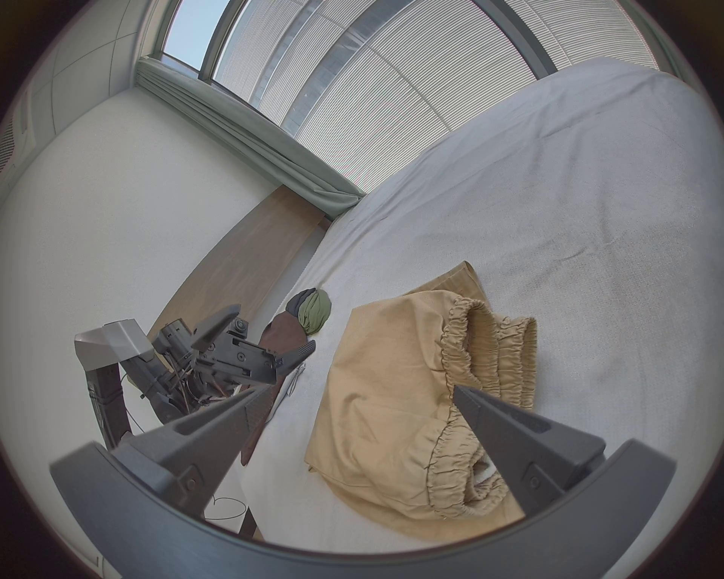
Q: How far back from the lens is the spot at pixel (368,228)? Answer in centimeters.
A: 64.3 centimeters
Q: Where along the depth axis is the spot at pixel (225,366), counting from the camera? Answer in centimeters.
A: 17.8 centimeters
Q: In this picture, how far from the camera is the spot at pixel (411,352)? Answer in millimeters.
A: 196 millimeters
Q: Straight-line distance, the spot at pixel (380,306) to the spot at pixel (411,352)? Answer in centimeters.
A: 7.8 centimeters
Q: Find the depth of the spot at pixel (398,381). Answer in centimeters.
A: 18.6 centimeters
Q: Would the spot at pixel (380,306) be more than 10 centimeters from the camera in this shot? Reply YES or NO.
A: YES
